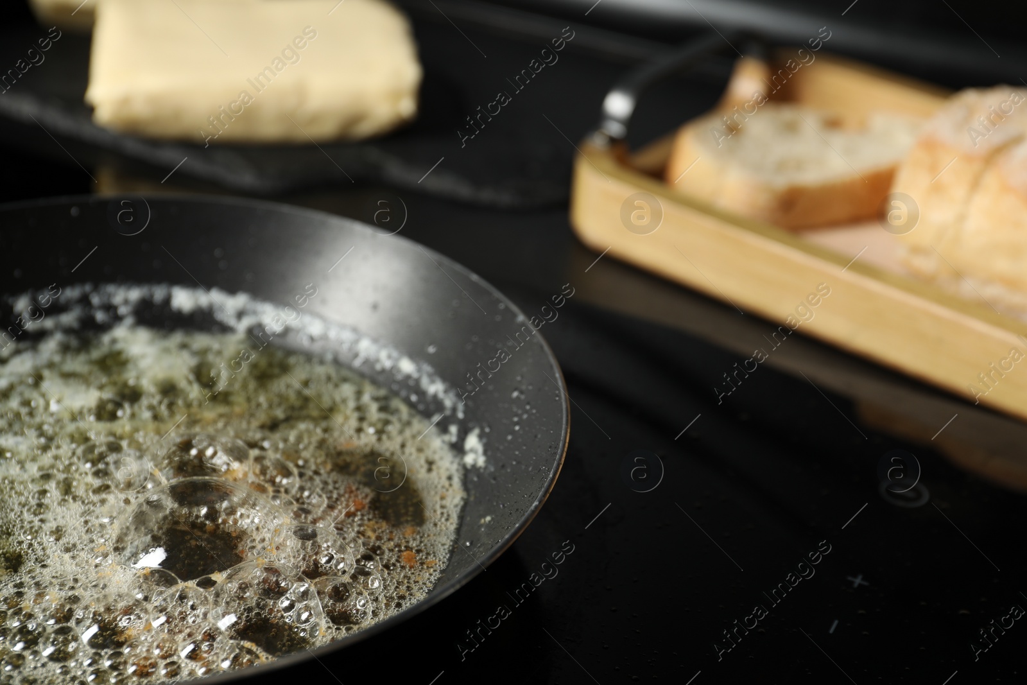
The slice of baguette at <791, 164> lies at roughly 508 mm from the camera.
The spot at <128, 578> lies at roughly 352 mm from the camera.
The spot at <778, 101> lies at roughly 562 mm from the camera.
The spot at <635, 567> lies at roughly 387 mm from the camera.
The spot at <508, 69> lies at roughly 609 mm from the camera.
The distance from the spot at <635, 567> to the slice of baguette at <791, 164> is 186 mm.
